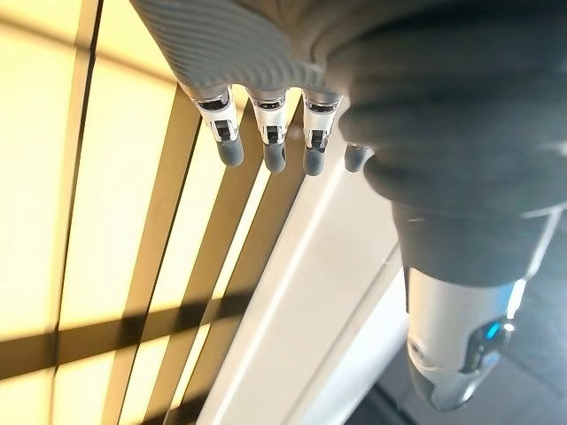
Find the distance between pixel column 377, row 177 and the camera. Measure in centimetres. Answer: Approximately 7 cm
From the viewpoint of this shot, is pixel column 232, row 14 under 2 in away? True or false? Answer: False
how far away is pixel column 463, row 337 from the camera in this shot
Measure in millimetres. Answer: Approximately 72 mm
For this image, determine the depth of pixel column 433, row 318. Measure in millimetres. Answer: Approximately 73 mm
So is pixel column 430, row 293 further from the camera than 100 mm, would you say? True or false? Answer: False
